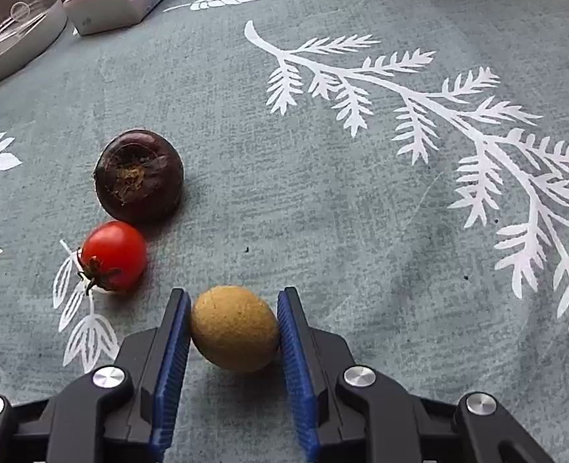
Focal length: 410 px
how much further is the spot at pixel (x=160, y=47) than the spot at pixel (x=251, y=182) from the cam
Report lengths in cm. Roughly is fine. Tell me briefly.

10 centimetres.

What is the depth value of the spot at pixel (x=83, y=175) in cm? Roughly is fine. Tell me briefly.

The depth is 21 centimetres.

Looking at this photo, is the spot at pixel (x=175, y=461) or the spot at pixel (x=234, y=105) farther from where the picture was taken? Tell me briefly.

Farther: the spot at pixel (x=234, y=105)

Give me the range from the camera to the spot at pixel (x=523, y=257). Report lengths in cm. Roughly is fine. Tell me briefly.

Somewhere near 12 centimetres.

What is the depth value of the spot at pixel (x=283, y=146) in cm? Roughly is fine. Tell me briefly.

The camera is 18 centimetres from the spot at pixel (x=283, y=146).

What is the distance between the spot at pixel (x=175, y=461) and the spot at pixel (x=523, y=257), measured point to point in cm? Roughly is fine. Tell me briefly.

Around 13 centimetres, point to point.

